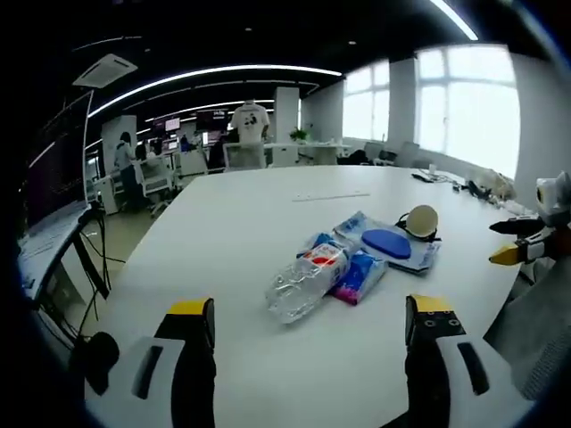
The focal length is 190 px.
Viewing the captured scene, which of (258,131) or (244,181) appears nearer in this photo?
(244,181)

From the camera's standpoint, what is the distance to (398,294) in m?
0.24

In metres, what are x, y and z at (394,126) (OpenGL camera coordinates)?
(1.577, 1.645, -2.744)

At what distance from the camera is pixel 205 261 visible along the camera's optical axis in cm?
30.9

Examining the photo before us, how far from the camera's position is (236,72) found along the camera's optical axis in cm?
356.4

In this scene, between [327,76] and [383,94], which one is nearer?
[383,94]

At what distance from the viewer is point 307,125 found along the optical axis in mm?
6451

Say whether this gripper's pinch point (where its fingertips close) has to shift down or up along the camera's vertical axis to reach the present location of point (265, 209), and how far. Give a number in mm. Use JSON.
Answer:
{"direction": "up", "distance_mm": 79}

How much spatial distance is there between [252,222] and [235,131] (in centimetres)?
254.6

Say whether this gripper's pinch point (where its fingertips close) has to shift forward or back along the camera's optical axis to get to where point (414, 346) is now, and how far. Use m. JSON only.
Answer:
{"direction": "back", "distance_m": 0.063}

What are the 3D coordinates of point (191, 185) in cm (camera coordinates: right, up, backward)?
(-55.6, 16.7, -79.5)

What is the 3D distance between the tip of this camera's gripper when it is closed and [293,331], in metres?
0.11

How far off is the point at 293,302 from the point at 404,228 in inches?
13.91

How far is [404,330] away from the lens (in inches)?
7.32

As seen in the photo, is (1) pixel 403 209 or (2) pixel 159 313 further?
(1) pixel 403 209

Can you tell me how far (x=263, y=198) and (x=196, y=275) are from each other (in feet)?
1.26

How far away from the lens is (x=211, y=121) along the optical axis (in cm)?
270.0

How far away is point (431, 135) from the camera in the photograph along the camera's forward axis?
2104mm

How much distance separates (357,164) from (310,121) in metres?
4.50

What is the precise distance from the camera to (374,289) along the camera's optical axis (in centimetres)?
25.9

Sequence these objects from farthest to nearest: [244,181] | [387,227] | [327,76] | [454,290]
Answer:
[327,76] > [244,181] > [387,227] > [454,290]

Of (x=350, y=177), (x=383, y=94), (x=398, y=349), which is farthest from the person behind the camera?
(x=383, y=94)

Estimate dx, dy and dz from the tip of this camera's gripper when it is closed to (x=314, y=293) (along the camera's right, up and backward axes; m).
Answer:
(0.015, -0.040, -0.095)

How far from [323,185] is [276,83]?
565.9 cm

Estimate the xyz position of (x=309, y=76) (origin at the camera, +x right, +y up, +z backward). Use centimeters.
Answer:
(12.6, 416.7, -430.8)

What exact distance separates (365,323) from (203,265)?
0.917 ft

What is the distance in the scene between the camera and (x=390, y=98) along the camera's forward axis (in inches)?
103.91
